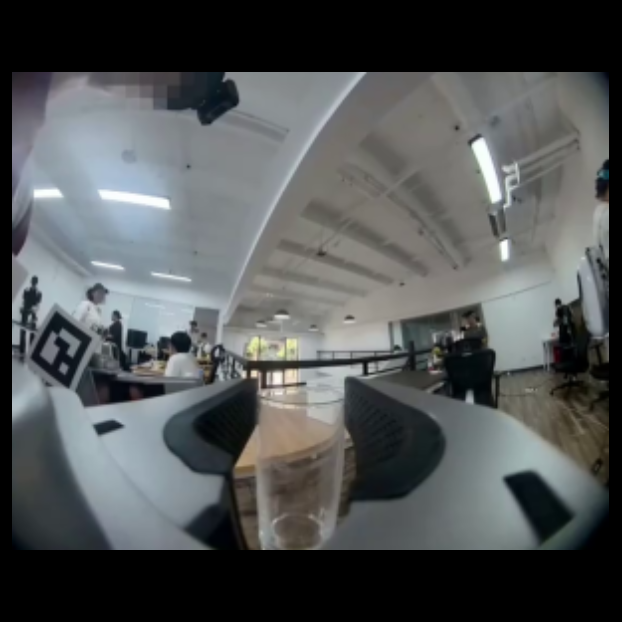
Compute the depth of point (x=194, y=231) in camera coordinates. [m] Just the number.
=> 3.20
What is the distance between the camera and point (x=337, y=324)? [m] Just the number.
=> 7.97
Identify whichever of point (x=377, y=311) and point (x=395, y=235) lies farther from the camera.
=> point (x=377, y=311)
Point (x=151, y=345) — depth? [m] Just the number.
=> 3.76
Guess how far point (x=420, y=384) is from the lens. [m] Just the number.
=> 1.45
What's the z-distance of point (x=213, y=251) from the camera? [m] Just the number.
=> 4.07
